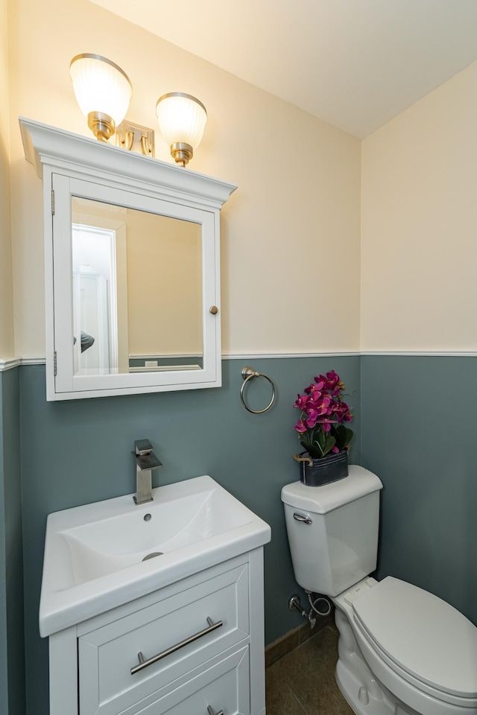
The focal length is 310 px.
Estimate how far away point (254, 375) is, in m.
1.287
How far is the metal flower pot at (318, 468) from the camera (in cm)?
134.8
